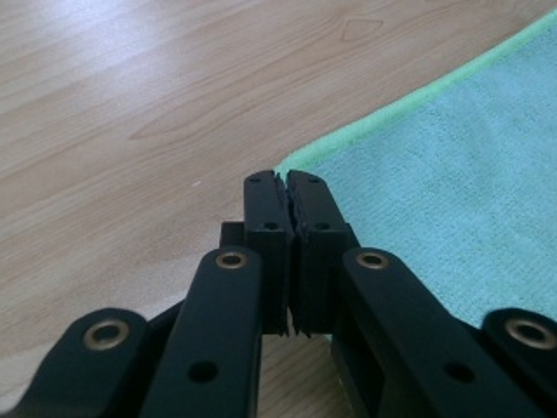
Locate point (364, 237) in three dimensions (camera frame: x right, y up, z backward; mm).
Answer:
(32, -11, -143)

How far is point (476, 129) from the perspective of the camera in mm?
182

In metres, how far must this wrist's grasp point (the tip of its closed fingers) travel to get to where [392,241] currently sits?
0.063

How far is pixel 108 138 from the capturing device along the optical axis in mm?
163

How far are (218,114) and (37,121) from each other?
0.082 metres

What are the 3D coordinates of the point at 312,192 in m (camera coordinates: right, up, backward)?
(0.009, 0.005, -0.104)

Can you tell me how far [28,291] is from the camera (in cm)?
12.8

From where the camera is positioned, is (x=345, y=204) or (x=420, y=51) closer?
(x=345, y=204)

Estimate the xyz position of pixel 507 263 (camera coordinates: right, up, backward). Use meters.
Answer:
(0.087, -0.021, -0.149)

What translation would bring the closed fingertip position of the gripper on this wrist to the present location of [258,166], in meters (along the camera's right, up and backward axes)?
(-0.007, 0.014, -0.055)

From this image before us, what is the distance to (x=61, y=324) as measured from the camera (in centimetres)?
12.3

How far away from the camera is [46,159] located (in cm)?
15.5

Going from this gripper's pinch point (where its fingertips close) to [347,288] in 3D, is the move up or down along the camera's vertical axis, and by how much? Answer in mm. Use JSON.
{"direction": "down", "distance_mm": 20}

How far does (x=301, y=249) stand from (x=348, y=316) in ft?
0.059

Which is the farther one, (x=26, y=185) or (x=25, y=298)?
(x=26, y=185)

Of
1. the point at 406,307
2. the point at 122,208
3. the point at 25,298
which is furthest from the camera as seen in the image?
the point at 122,208

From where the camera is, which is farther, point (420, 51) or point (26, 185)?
point (420, 51)

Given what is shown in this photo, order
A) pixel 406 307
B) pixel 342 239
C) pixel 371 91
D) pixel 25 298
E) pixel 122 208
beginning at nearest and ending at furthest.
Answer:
pixel 406 307 → pixel 342 239 → pixel 25 298 → pixel 122 208 → pixel 371 91

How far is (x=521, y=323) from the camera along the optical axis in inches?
2.53

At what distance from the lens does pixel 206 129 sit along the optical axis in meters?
0.170

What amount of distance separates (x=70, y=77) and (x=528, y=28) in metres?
0.253

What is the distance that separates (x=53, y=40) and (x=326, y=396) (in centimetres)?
21.2

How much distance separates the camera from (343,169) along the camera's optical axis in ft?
0.539

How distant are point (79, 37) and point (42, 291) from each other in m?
0.139

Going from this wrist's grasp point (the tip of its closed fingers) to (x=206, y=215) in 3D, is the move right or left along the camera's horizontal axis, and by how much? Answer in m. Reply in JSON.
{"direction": "left", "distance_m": 0.027}

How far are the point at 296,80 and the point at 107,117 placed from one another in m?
0.093

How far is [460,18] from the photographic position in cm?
22.8
